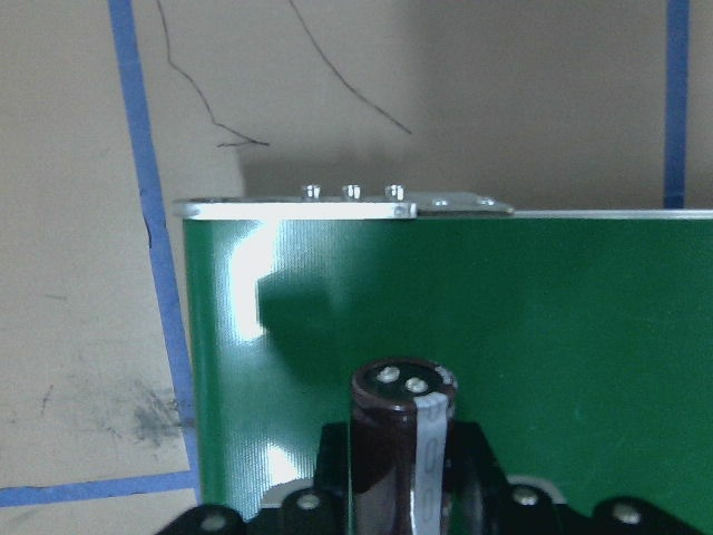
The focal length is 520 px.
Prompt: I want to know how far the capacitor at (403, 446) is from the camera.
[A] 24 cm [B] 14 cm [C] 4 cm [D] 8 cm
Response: B

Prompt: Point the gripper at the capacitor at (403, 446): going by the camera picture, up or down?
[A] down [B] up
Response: B

